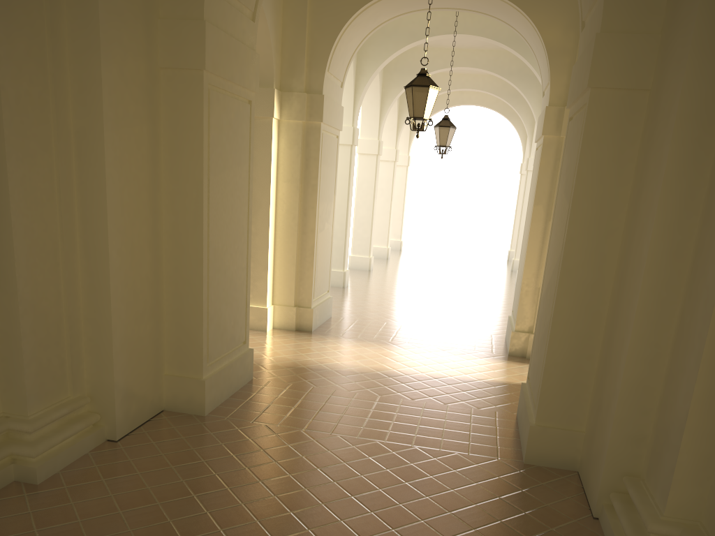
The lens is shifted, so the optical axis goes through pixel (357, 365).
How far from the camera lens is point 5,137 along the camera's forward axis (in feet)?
15.2

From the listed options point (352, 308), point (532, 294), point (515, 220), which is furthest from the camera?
point (515, 220)

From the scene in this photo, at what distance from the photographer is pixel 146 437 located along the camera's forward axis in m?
6.22

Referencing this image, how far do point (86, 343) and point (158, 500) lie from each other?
1.81 metres

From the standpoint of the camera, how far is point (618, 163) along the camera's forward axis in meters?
5.43

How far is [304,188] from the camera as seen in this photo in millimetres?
10513

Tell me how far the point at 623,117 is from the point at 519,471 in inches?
133

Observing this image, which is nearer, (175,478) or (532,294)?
(175,478)

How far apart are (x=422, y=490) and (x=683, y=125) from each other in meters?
3.55

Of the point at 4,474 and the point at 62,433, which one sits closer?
the point at 4,474

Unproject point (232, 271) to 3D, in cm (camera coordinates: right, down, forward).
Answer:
(-148, -112, 727)

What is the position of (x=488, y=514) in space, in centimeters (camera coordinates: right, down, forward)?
(112, 127, 523)

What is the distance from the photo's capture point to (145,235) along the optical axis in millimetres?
6112

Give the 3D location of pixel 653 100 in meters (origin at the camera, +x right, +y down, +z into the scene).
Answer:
(2.45, -2.19, 5.05)

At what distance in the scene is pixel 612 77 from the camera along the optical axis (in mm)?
5232

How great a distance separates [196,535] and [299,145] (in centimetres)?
752

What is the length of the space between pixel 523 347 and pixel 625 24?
5.92 metres

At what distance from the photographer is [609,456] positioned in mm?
5126

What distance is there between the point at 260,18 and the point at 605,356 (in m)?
7.24

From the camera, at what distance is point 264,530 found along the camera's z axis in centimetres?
473

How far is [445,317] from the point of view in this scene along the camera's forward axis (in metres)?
13.4

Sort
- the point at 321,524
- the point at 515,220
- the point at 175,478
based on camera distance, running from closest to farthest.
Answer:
the point at 321,524, the point at 175,478, the point at 515,220

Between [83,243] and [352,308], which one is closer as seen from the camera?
[83,243]
